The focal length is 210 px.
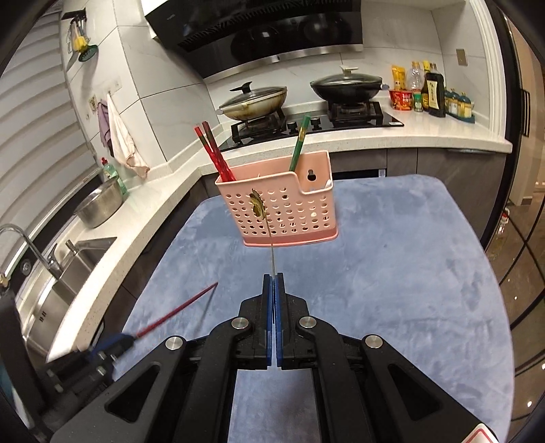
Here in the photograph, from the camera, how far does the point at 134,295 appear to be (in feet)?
1.476

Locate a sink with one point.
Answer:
[68, 269]

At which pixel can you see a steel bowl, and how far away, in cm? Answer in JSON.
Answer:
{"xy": [99, 208], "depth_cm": 61.5}

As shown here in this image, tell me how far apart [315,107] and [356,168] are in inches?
23.05

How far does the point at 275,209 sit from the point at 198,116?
939 mm

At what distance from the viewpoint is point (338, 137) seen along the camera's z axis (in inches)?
24.05

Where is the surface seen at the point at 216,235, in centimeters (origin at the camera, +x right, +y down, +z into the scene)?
(-13.2, 1.6, 47.6)

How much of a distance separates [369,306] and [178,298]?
0.333 m

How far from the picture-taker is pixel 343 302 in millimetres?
278

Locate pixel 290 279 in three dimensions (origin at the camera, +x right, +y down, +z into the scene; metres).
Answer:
(0.027, 0.081, 0.336)

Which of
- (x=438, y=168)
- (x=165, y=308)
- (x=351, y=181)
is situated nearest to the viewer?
(x=165, y=308)

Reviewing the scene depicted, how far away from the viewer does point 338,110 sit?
79.1cm

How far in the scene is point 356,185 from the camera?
0.476 metres

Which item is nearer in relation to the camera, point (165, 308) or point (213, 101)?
point (165, 308)

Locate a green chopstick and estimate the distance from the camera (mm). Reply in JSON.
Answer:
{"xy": [299, 143], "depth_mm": 315}

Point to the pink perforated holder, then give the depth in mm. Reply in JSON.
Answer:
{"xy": [283, 208], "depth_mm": 340}

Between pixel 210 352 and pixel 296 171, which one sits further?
pixel 296 171

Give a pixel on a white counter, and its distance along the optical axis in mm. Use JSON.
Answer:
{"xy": [143, 201], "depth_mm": 648}

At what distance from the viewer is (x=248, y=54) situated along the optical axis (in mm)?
804

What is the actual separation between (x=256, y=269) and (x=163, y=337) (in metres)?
0.215

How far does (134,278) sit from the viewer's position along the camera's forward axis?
456mm

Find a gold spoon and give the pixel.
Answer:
(257, 204)

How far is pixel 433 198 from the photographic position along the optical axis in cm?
37.3
